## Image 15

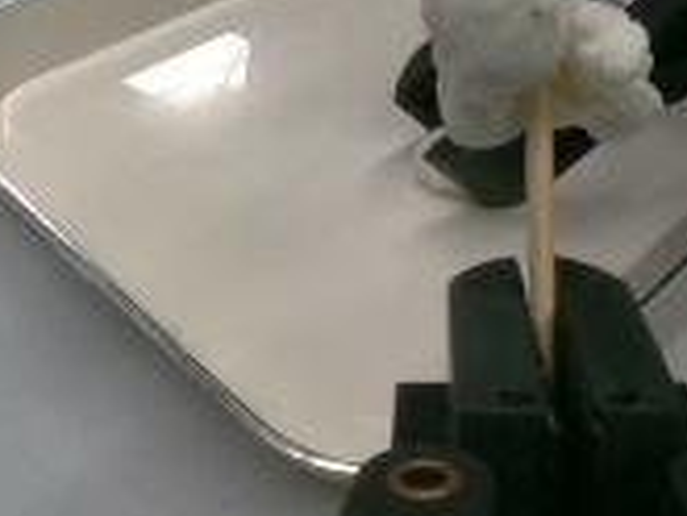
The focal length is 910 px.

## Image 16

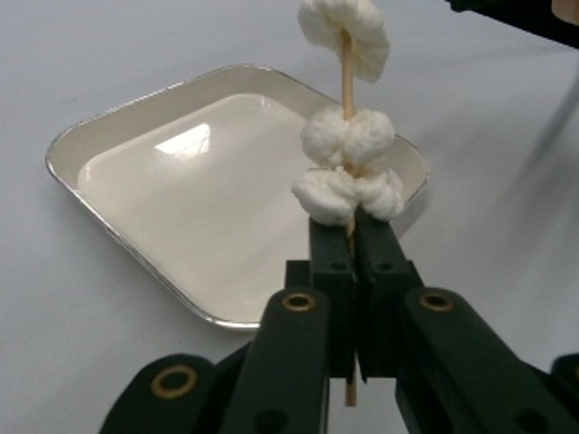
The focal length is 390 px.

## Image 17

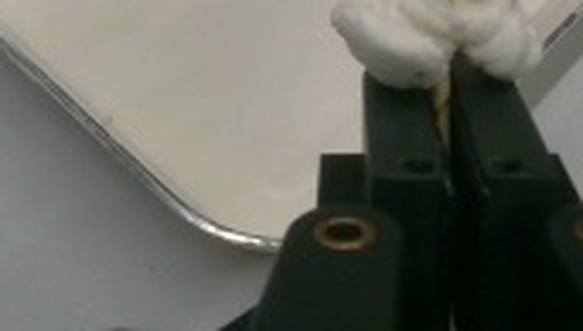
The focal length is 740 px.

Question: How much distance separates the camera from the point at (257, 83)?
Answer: I'd say 178mm.

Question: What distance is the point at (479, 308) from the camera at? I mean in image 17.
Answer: About 79mm from the camera.

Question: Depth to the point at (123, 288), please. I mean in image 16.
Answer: Close to 163mm.

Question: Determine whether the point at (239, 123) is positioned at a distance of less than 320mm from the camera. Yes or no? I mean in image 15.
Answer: yes

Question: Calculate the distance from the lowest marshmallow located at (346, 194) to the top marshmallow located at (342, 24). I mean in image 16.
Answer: It comes to 52mm.

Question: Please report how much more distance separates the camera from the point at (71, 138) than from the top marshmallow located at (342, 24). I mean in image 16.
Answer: I'd say 86mm.

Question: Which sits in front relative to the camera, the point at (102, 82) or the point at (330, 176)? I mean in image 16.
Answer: the point at (330, 176)

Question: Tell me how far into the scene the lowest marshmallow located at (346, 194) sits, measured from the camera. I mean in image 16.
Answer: Somewhere near 96mm.

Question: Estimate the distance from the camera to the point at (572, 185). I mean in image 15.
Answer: 208mm or so.

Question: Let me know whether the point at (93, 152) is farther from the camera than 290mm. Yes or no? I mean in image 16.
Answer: no

